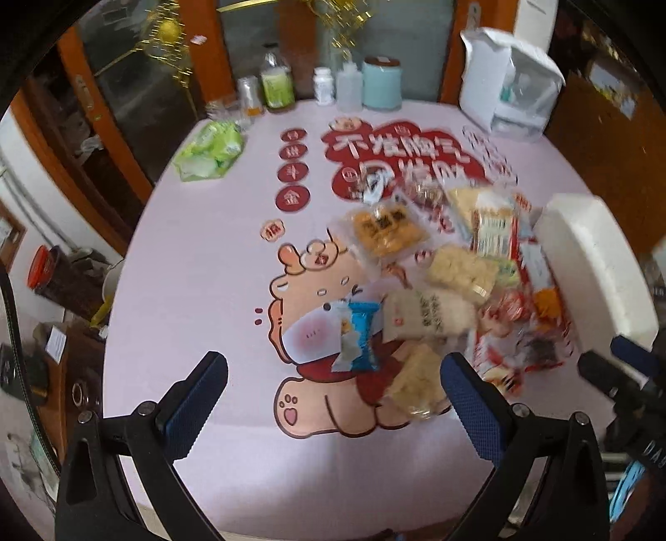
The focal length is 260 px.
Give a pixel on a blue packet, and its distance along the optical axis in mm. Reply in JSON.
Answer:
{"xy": [358, 337], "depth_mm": 261}

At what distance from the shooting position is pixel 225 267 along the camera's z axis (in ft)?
1.091

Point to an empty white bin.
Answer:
(591, 266)

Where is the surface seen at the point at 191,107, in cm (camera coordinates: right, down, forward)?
(-42.7, -53.6, 56.0)

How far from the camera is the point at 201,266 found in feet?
1.098

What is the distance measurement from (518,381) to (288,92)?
0.705 metres

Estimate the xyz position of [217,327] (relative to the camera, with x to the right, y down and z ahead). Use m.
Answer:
(-0.141, 0.056, 0.294)

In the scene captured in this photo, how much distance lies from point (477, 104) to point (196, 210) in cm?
70.3

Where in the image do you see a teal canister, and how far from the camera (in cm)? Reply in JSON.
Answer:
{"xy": [381, 83], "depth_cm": 46.3}

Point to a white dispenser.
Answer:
(511, 83)

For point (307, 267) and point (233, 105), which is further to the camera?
point (233, 105)

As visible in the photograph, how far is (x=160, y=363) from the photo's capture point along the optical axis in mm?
271

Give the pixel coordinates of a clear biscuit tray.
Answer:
(386, 233)

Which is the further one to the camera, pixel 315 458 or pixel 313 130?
pixel 313 130

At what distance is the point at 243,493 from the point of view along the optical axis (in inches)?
7.92

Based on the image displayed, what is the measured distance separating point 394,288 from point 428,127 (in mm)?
448

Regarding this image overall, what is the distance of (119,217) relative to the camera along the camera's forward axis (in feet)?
2.921

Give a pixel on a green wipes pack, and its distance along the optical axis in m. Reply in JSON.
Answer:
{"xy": [210, 150], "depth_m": 0.411}

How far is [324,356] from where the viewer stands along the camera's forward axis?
27.7 centimetres

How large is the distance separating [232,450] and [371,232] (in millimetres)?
306

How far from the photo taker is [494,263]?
27.8 centimetres

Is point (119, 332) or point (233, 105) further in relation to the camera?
point (233, 105)

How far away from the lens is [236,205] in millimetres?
386
